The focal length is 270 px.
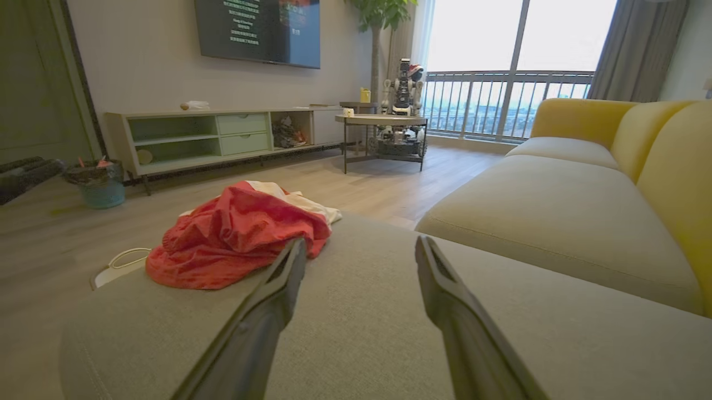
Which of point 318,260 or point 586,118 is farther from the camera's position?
point 586,118

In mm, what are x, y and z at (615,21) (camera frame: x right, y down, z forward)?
(2506, -1944, 2487)

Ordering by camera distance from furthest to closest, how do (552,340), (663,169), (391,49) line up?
(391,49), (663,169), (552,340)

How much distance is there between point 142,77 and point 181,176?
734 millimetres

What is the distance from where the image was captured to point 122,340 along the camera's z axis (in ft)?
0.981

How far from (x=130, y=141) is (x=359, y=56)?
2808 mm

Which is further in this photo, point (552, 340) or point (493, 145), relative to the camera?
point (493, 145)

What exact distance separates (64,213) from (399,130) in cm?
290.5

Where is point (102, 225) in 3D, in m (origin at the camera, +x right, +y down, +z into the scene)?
(-1.317, 0.018, 1.384)

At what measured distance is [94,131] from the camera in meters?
1.732

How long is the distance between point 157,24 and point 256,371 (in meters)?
2.639

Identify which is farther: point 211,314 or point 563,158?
point 563,158

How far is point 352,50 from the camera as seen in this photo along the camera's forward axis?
3334 millimetres

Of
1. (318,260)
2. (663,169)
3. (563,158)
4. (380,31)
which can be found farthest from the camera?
(380,31)

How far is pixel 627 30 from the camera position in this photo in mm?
2449

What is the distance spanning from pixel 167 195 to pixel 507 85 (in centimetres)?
388.0

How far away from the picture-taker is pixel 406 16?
3.030m

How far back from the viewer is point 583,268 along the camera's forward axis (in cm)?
52.9

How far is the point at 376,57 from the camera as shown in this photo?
11.091 ft

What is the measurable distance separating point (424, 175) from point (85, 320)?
2.361 meters

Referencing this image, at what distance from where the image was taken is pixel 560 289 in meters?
0.357

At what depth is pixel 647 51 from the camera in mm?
2402

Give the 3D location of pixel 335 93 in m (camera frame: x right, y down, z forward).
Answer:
(-0.255, -1.558, 3.297)
